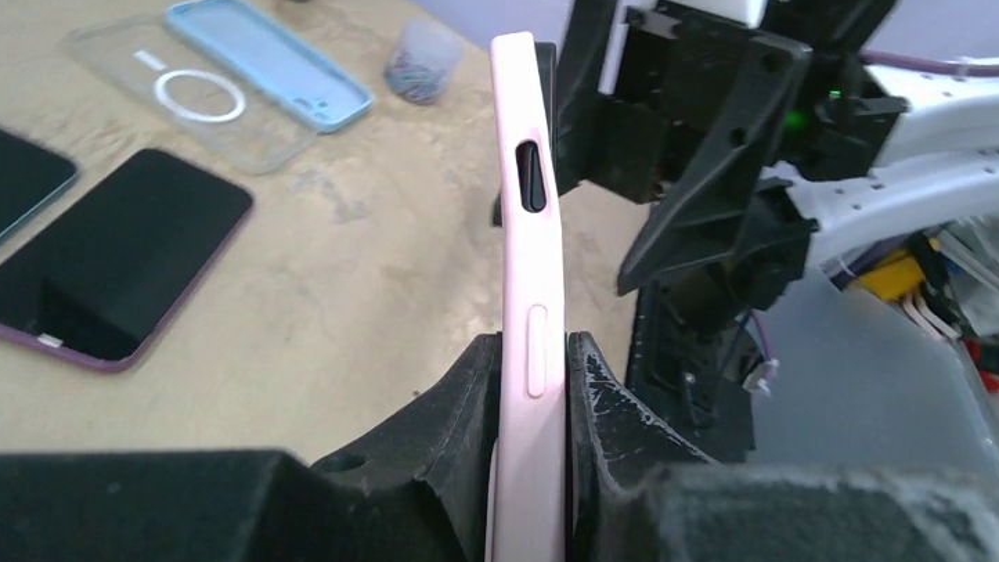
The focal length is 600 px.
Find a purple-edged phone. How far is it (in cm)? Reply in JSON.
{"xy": [78, 299], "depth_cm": 28.4}
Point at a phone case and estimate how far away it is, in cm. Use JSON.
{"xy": [216, 22], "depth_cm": 47.2}
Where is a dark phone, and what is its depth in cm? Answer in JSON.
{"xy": [24, 175], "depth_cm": 31.0}
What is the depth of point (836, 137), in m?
0.34
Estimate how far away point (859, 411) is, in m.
0.62
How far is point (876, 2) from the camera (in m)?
0.30
